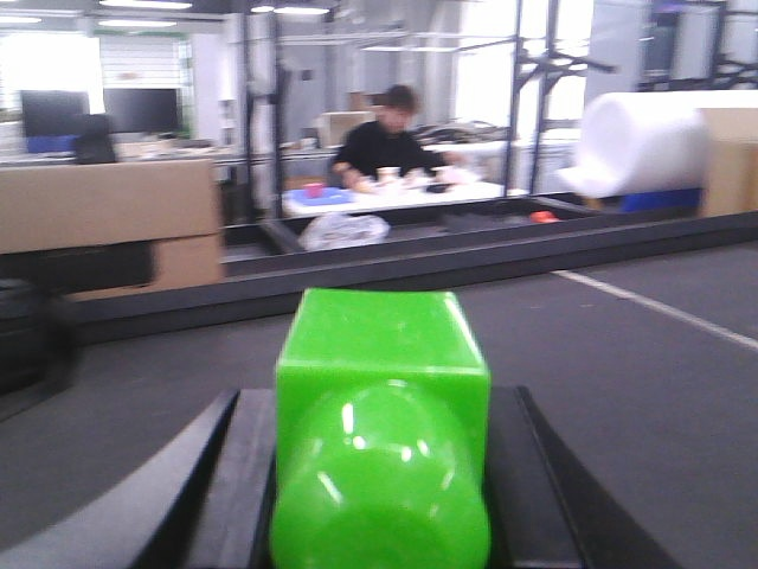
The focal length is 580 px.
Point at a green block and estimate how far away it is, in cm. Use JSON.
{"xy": [383, 373], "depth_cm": 9.2}
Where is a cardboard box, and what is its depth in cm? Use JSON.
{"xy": [730, 192], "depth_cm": 163.6}
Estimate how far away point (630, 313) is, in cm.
107.4
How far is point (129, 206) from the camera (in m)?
0.969
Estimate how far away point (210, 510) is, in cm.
8.7
